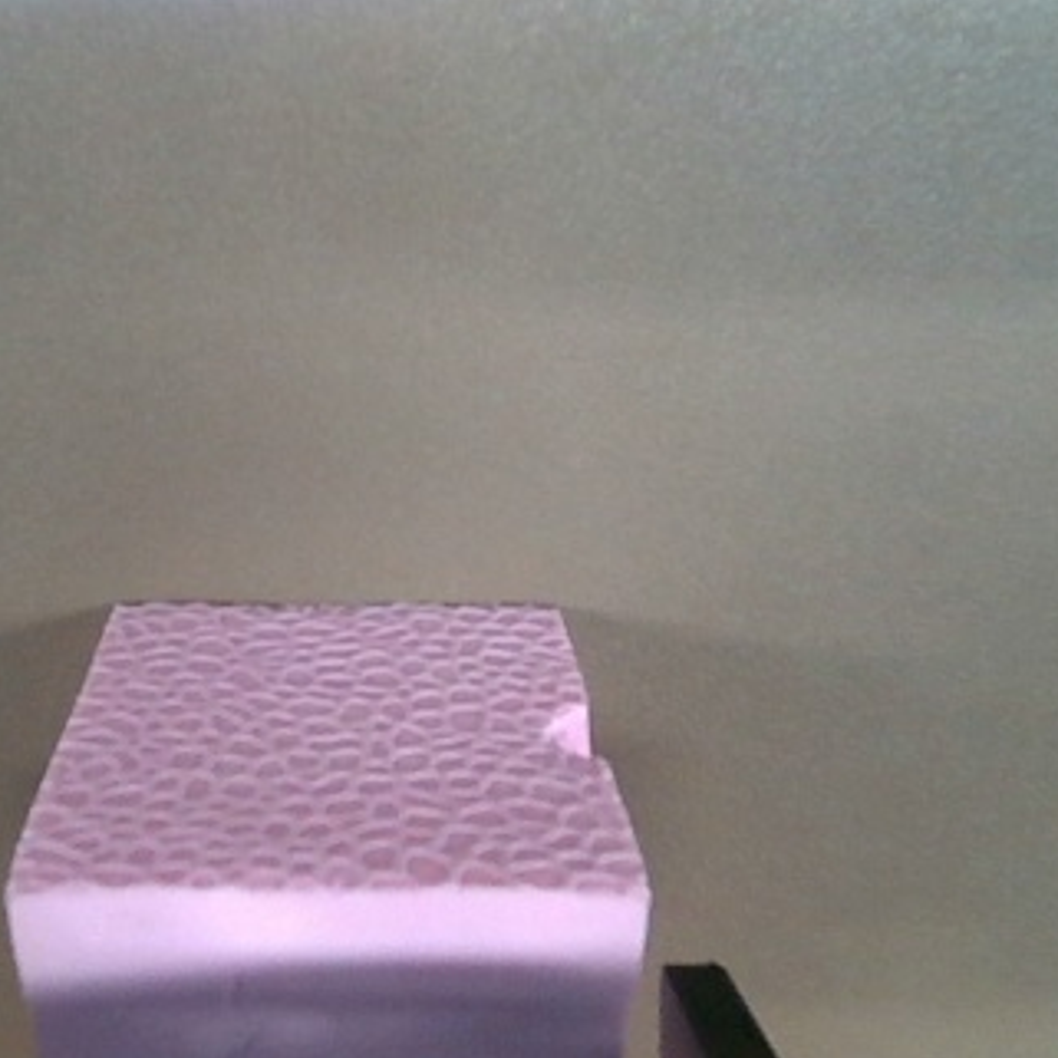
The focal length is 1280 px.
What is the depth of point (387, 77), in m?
0.146
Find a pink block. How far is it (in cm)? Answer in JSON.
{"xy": [331, 980], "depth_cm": 11.8}
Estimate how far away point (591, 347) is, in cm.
15.8
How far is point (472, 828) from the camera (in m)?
0.127
